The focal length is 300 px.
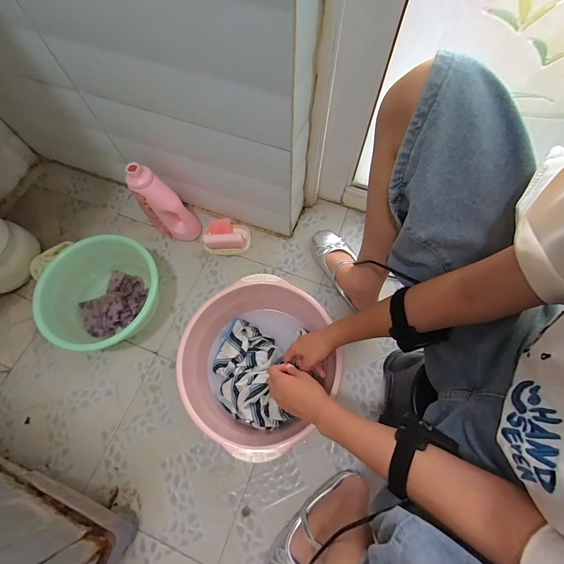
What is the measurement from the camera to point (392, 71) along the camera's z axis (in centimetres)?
51.0

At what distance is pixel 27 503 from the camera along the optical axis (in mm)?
489

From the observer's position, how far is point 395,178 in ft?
1.24

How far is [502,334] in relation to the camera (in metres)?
0.36

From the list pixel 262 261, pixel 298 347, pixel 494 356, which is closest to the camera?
pixel 494 356

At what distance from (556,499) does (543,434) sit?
1.88 inches

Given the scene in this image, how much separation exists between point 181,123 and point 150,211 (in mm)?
239

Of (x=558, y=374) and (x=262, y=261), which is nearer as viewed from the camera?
(x=558, y=374)

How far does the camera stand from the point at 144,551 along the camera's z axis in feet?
1.84

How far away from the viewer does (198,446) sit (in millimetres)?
621

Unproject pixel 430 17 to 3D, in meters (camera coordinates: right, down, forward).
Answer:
(0.208, -0.371, 0.416)

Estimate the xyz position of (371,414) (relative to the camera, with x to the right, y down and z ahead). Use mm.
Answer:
(194, 286, 641)

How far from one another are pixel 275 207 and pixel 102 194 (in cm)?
55.9

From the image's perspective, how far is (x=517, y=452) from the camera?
0.26 m

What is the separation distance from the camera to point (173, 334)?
0.72 m

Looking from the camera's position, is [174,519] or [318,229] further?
[318,229]

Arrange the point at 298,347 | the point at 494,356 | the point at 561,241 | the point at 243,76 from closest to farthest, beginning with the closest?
1. the point at 561,241
2. the point at 494,356
3. the point at 243,76
4. the point at 298,347

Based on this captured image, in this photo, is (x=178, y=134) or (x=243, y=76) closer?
(x=243, y=76)

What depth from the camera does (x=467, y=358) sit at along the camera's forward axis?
404 mm

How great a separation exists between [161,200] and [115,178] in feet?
1.07

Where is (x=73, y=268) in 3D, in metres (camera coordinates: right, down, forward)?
(-0.496, -0.033, 0.704)

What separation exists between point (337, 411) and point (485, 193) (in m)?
0.33

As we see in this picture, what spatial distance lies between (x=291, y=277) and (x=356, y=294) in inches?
7.46
